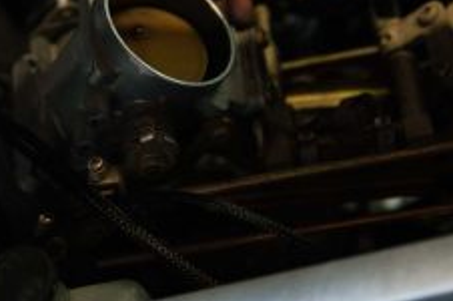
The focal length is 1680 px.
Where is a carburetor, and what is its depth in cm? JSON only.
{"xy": [135, 71], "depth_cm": 60.1}
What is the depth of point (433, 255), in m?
0.535
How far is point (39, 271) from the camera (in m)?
0.605
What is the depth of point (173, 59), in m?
0.623
